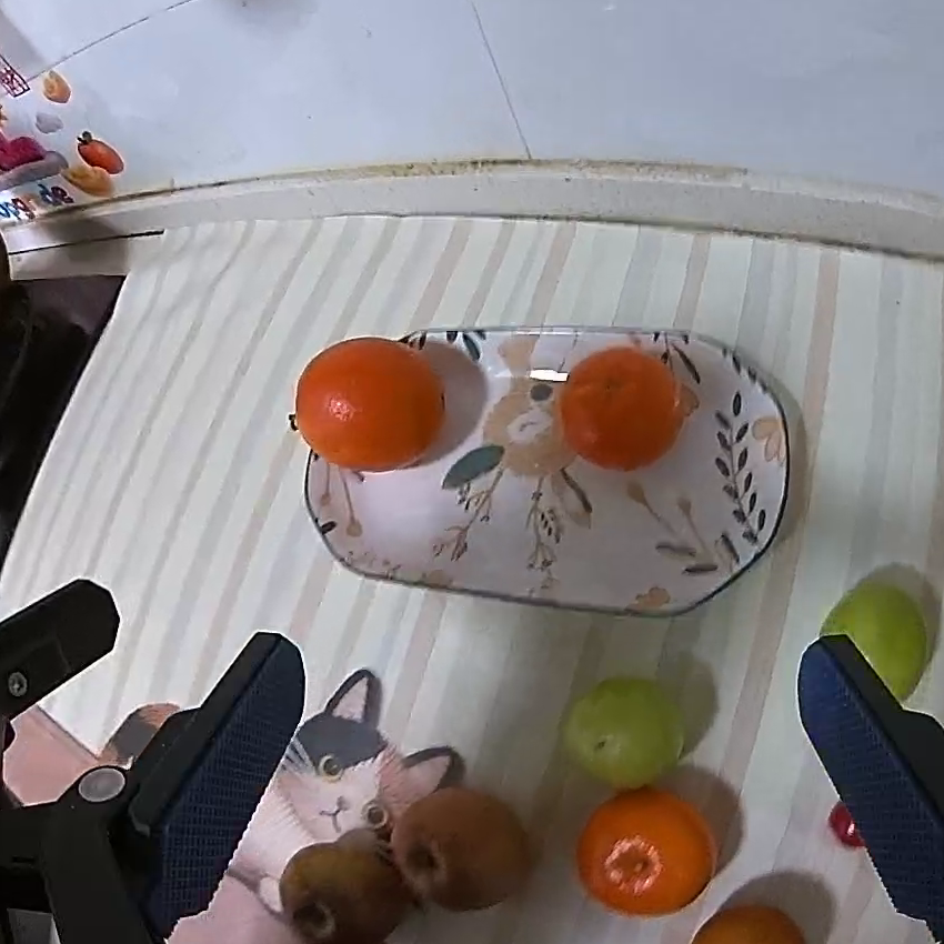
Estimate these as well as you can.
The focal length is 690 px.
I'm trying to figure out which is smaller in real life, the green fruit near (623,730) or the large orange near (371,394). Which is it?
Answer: the green fruit
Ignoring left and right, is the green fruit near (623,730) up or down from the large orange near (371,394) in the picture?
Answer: down
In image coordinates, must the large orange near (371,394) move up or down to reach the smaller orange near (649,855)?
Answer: down
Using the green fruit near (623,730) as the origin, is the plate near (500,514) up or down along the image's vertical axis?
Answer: up
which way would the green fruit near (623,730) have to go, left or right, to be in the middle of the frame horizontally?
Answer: left
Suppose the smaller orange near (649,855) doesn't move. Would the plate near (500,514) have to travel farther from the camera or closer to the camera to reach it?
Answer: closer
